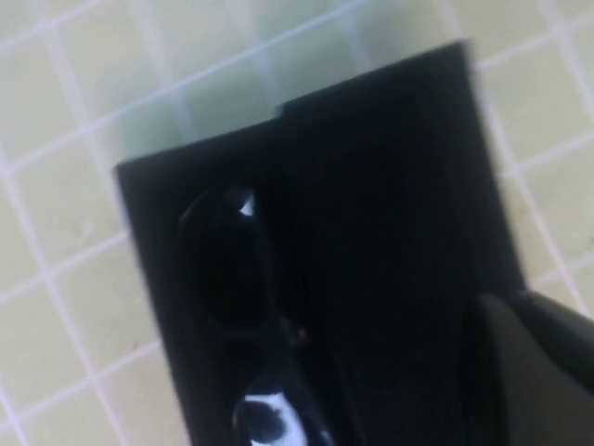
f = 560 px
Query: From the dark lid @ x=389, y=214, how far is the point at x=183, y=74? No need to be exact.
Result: ~123 mm.
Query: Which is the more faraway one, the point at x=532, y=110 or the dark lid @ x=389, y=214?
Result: The point at x=532, y=110.
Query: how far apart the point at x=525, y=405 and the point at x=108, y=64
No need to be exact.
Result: ~248 mm.
